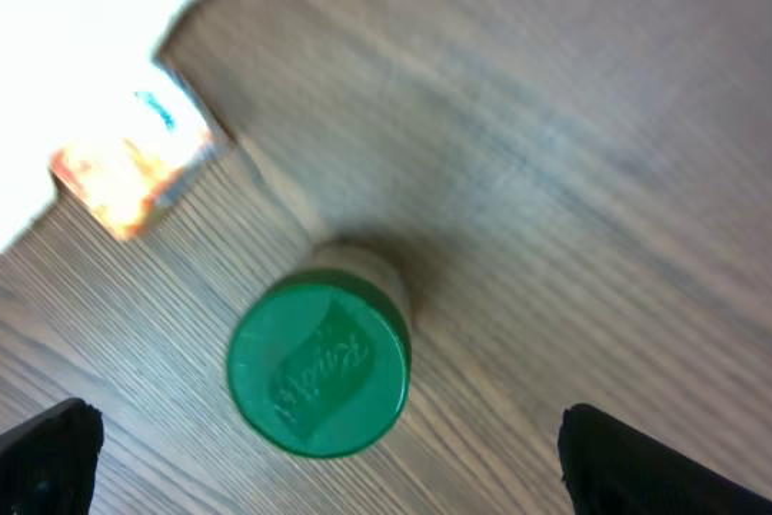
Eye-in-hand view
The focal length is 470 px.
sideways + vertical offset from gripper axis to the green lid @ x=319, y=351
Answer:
Left by 0.3 inches / down by 1.0 inches.
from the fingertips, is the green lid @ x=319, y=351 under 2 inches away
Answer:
No.
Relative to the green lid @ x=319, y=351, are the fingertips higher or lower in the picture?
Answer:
Lower.
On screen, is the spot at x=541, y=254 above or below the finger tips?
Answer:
Above.
